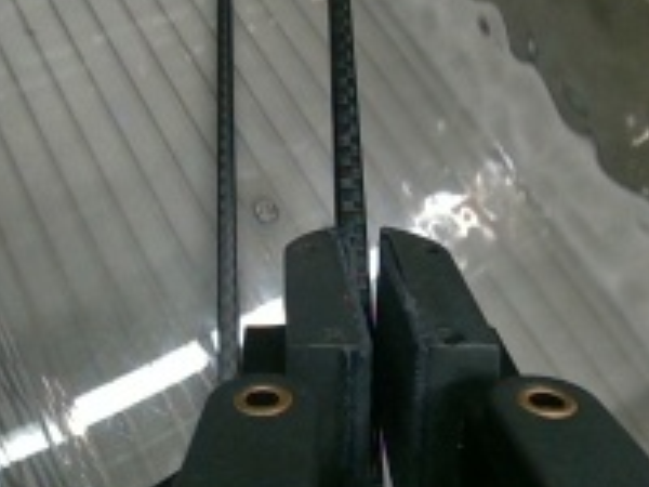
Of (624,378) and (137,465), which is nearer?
(137,465)

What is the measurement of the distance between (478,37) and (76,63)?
0.121 metres

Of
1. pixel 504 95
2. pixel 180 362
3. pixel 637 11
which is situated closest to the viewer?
pixel 637 11

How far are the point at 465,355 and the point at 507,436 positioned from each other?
0.039 feet

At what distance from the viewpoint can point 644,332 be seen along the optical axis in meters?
0.196

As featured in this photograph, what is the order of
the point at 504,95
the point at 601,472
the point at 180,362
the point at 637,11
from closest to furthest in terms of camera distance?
the point at 601,472, the point at 637,11, the point at 180,362, the point at 504,95

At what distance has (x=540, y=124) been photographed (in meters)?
0.198

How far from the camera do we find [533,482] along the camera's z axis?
0.061 m

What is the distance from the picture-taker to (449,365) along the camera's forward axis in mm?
77

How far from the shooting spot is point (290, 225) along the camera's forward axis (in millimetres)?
199

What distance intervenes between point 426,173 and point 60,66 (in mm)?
116

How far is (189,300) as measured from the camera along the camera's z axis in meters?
0.186

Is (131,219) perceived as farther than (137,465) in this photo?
Yes

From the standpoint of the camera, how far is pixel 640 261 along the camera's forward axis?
186mm

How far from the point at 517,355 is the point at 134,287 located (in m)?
0.104

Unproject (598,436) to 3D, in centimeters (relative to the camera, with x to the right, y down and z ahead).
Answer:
(2.5, 1.8, 6.6)

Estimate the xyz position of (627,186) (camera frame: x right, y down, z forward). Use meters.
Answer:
(0.076, -0.014, 0.179)

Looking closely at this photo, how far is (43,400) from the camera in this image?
17.0cm

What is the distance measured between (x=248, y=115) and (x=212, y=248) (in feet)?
0.149

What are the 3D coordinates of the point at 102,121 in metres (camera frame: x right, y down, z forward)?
(-0.066, -0.036, 0.205)

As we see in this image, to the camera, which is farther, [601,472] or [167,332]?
[167,332]

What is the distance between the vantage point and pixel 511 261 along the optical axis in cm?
20.3

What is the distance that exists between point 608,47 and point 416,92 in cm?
6.8
